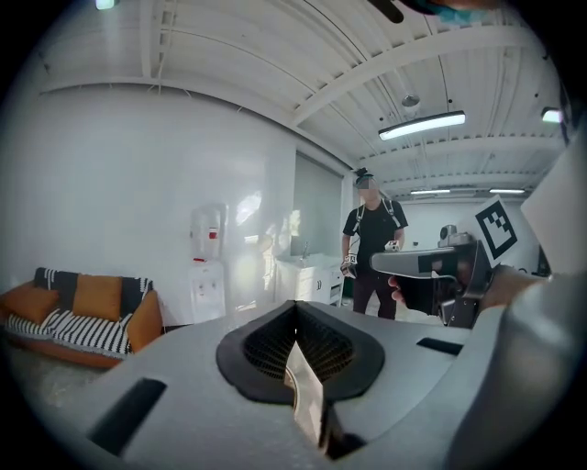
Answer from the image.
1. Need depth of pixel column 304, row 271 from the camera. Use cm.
149.2 centimetres from the camera.
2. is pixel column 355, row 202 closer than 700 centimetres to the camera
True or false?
True
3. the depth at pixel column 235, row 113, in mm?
Pixel column 235, row 113 sits about 1380 millimetres away.
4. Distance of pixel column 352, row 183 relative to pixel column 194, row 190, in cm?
Best guess: 325.6 centimetres.
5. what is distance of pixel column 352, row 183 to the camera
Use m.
3.166 metres from the camera.
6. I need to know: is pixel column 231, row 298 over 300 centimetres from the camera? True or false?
False
